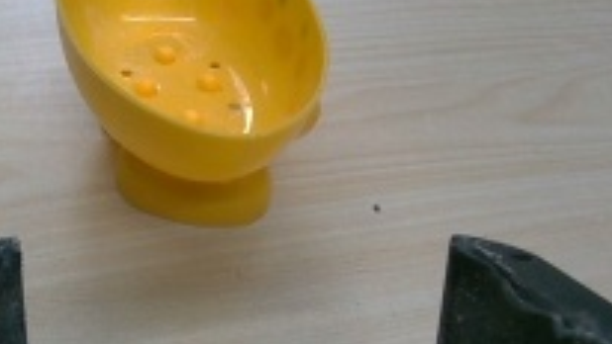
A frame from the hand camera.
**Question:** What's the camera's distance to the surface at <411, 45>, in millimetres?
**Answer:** Maybe 315 mm.

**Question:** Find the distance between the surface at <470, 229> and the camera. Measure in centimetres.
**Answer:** The camera is 23.0 cm from the surface at <470, 229>.

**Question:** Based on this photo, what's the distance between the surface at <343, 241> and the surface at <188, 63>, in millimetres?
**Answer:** roughly 77 mm

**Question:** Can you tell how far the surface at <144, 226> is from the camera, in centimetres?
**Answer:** 19.5 cm or so.

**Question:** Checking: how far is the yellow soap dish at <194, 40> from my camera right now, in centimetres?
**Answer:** Its depth is about 22.1 cm.

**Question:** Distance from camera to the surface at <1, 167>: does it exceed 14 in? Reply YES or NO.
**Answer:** NO

